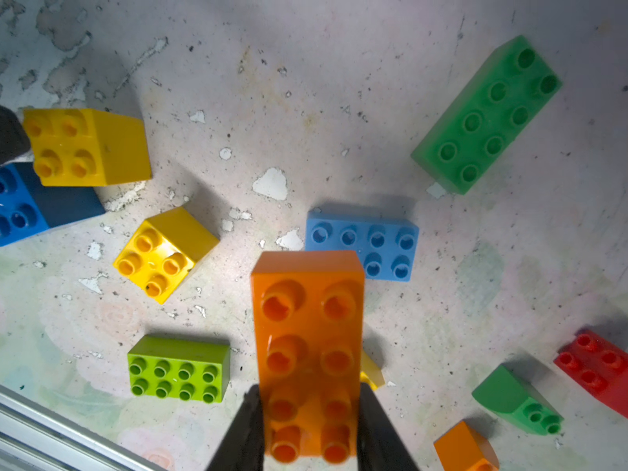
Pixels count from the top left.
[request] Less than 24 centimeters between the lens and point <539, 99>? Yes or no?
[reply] Yes
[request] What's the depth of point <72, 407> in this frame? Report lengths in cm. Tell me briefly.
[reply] Estimated at 20.4 centimeters.
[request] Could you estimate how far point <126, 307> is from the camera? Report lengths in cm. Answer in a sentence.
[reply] It's roughly 18.1 centimeters from the lens.
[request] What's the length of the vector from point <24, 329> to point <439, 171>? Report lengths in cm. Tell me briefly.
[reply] Around 29.8 centimeters, point to point.
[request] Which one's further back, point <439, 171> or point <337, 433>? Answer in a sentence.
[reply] Point <439, 171> is the farther one.
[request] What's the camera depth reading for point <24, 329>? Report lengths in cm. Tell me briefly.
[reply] Maybe 18.5 centimeters.
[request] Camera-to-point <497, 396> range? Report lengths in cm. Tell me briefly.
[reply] 18.7 centimeters from the camera.
